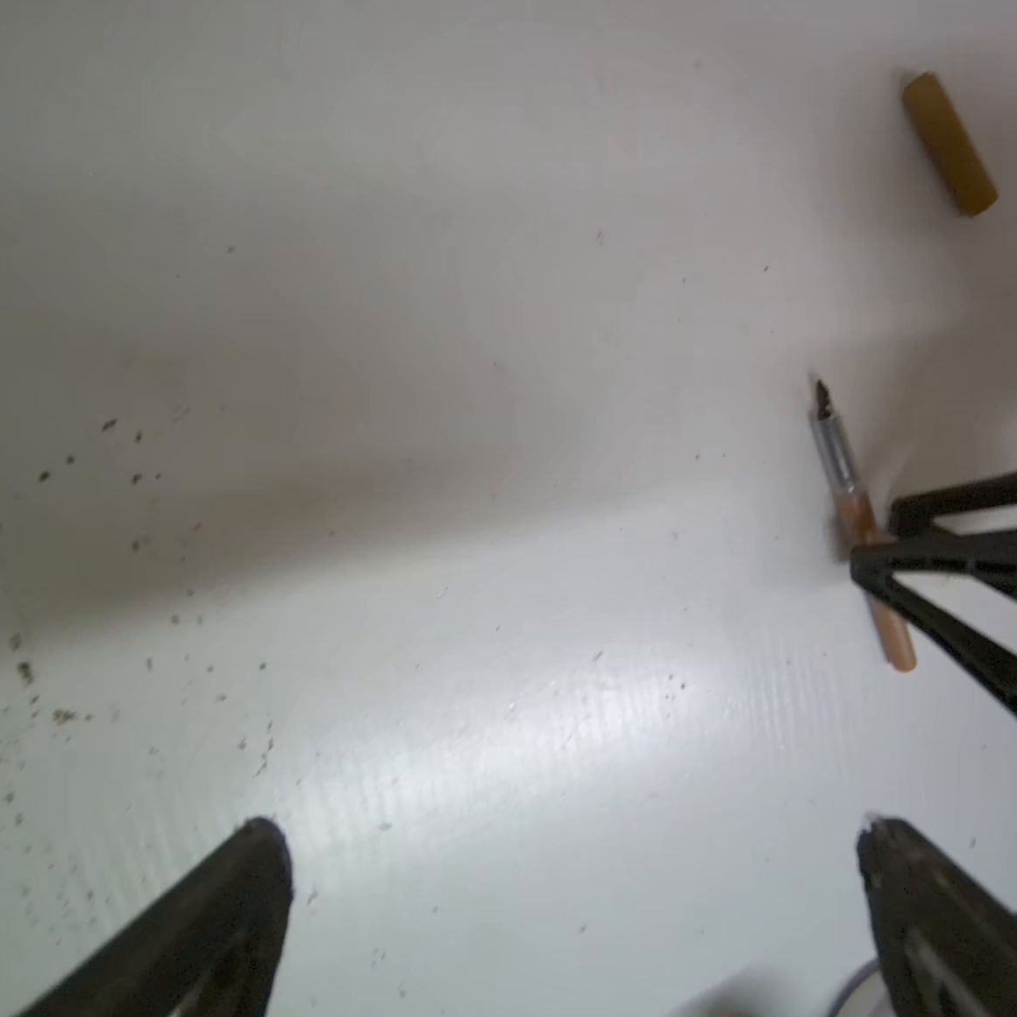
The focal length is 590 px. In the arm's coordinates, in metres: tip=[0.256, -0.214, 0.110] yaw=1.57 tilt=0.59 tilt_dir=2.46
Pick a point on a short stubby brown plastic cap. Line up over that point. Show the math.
Short stubby brown plastic cap: at (950, 144)
Spot straight below the gripper: (451, 684)
Gap right in the picture ≈ 0.197 m
Gap up in the picture ≈ 0.189 m
Picture right, in the arm's axes = (cos(yaw), sin(yaw)) = (cos(1.57), sin(1.57)) = (0.001, 1.000)
Picture up, in the arm's axes = (-sin(yaw), cos(yaw)) = (-1.000, 0.001)
Move = gap right × picture right + gap up × picture up = 0.197 × (0.001, 1.000) + 0.189 × (-1.000, 0.001) = (-0.189, 0.197) m
New position = tip + move = (0.256, -0.214) + (-0.189, 0.197) = (0.067, -0.017) m
Distance to move = √((-0.189)² + 0.197²) = 0.273 m
Lined up already (within 0.02 m)? 0.273 ≥ 0.02, so no
